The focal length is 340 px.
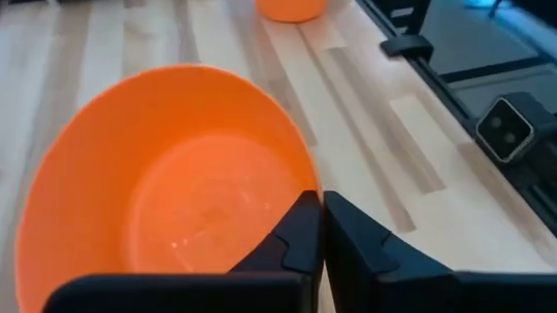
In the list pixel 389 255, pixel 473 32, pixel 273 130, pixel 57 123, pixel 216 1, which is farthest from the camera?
pixel 473 32

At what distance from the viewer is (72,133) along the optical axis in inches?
5.03

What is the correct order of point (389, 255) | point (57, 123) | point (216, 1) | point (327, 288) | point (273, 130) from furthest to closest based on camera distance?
point (216, 1) → point (57, 123) → point (327, 288) → point (273, 130) → point (389, 255)

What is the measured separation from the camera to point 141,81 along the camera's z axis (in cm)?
13.0

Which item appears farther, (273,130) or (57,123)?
(57,123)

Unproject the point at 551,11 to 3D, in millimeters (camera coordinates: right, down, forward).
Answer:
(1551, -824, 1805)

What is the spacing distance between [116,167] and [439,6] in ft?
8.251

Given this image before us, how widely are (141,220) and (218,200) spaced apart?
0.119 ft

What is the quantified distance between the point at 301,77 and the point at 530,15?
2284 millimetres

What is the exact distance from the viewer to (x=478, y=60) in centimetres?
176.7

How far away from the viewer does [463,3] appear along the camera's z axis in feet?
7.080

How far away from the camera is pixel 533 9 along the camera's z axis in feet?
6.215

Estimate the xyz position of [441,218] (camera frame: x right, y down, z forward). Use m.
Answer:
(0.129, 0.049, 0.258)

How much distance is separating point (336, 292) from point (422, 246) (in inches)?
7.36

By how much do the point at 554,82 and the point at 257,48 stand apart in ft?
6.262

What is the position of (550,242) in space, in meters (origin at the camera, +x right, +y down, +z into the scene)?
(0.205, 0.065, 0.242)

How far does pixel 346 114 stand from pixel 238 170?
0.688ft

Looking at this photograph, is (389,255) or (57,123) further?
(57,123)

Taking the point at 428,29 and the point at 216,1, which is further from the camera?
the point at 428,29

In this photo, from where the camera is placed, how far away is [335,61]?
1.267 ft

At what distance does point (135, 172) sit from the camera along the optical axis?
0.490 ft

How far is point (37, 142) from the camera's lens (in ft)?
1.048

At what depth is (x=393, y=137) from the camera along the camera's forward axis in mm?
311
